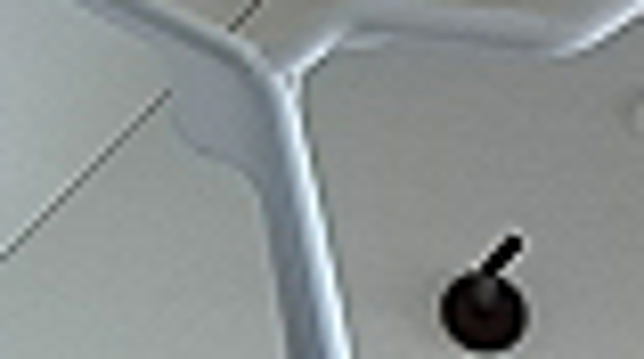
Please report the distance between the lens and the spot at pixel (x=493, y=354). Give it in millimeters. Just the number.
342
is the spot at pixel (x=4, y=338) further away than 450 mm from cam
No
Quick one: depth of the spot at pixel (x=338, y=191), in millimeters? Just the number.
382
